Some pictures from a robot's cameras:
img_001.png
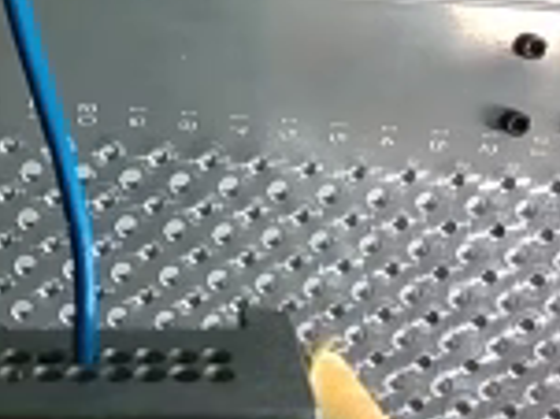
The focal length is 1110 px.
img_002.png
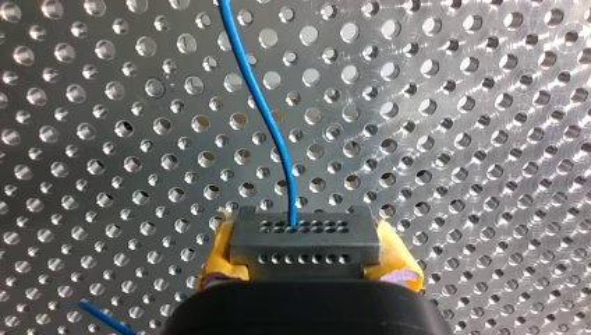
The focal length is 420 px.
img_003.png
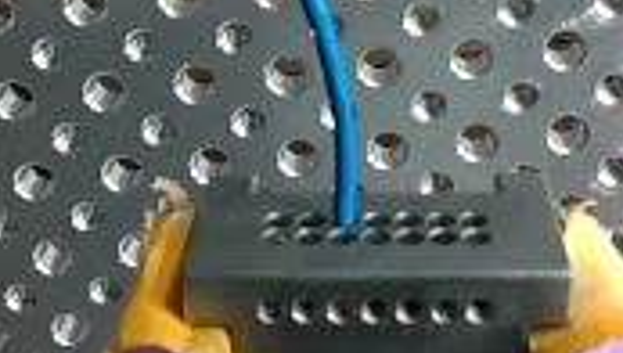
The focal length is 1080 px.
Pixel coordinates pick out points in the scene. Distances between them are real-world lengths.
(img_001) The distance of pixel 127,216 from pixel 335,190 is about 0.085 m.
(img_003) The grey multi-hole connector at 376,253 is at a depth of 0.123 m.
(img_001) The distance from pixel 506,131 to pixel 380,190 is 0.053 m.
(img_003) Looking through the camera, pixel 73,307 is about 0.265 m away.
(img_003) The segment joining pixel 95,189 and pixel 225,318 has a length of 0.132 m.
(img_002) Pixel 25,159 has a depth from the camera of 0.228 m.
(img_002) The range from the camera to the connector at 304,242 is 0.116 m.
